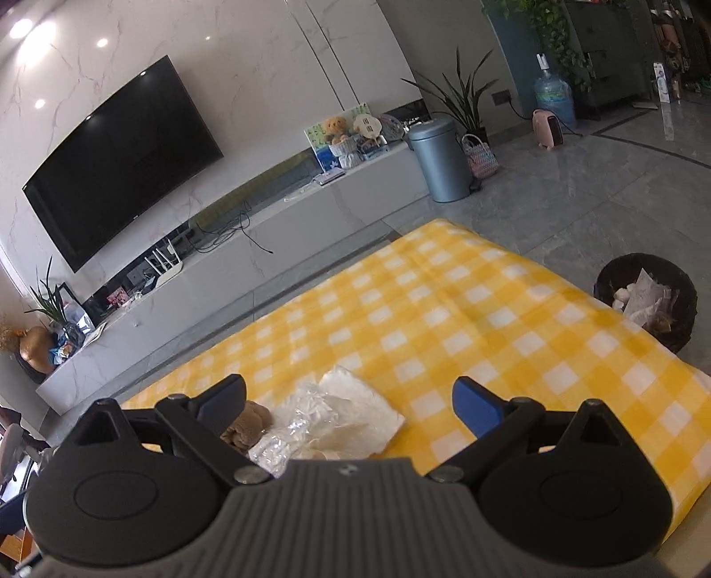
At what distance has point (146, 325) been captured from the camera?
5.201ft

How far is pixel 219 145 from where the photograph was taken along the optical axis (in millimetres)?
1501

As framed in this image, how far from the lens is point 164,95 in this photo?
1.209m

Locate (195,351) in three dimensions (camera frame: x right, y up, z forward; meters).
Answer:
(-0.740, -0.239, 1.457)

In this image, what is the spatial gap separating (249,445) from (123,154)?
169.9 centimetres

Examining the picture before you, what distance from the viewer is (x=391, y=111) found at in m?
1.651

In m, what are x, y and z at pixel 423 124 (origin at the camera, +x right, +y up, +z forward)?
(0.346, 0.841, 1.407)

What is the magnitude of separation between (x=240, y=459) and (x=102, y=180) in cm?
189.4

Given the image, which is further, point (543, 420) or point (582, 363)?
point (582, 363)

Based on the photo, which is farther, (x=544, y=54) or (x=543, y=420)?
(x=544, y=54)

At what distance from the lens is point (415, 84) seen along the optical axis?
1.556m

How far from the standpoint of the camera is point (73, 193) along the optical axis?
1.262 meters

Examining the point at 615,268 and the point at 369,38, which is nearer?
the point at 615,268

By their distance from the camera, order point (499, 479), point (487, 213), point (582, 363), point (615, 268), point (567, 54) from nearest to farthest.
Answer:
1. point (499, 479)
2. point (582, 363)
3. point (615, 268)
4. point (487, 213)
5. point (567, 54)

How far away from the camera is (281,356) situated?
1.515ft

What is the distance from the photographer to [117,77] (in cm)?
113.1

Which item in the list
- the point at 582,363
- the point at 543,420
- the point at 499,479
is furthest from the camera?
the point at 582,363

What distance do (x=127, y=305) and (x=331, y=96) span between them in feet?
5.331

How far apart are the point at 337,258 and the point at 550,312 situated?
1.267 meters

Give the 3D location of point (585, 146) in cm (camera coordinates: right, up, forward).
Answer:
(136.0, 89.9, 142.9)

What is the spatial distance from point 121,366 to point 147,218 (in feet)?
2.947

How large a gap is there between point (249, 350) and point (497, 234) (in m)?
1.030

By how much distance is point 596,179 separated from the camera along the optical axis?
1.150 metres
